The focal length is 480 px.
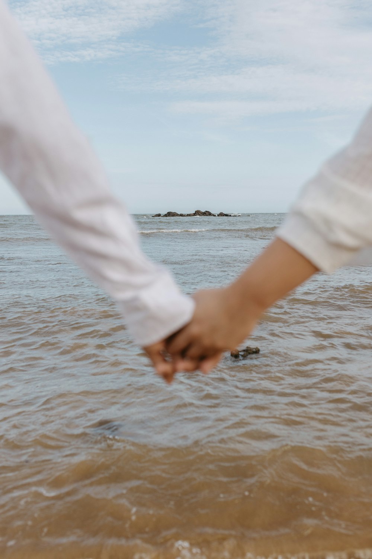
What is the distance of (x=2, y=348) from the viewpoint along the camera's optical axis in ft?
12.3

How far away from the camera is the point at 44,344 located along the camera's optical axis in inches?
150

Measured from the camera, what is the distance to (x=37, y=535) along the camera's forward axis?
1688 millimetres

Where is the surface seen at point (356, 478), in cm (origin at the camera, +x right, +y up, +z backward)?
(69, -81, -194)

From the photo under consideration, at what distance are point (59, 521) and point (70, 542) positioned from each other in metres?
0.13

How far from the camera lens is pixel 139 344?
1.23 metres

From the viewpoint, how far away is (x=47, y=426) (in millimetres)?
2471

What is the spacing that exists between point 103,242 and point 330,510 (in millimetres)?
1377

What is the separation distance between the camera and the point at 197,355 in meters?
1.35

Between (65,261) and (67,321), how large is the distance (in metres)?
5.24

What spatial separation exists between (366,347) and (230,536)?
2288mm

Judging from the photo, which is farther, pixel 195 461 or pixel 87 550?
pixel 195 461

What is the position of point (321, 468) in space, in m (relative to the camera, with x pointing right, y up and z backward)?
(0.57, -0.80, -2.01)

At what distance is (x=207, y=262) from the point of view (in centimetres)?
952

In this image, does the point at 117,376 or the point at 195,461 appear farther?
the point at 117,376

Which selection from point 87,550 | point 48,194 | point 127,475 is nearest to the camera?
point 48,194

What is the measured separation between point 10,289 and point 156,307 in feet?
18.2

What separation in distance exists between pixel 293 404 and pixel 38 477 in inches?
53.8

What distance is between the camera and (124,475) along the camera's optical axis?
2.01 meters

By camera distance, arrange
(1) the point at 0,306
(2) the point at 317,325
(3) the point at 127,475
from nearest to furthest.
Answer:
(3) the point at 127,475, (2) the point at 317,325, (1) the point at 0,306

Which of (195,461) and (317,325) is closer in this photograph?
(195,461)

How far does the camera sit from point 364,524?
1.68 m

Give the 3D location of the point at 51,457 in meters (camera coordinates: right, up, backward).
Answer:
(-0.62, -0.81, -2.18)
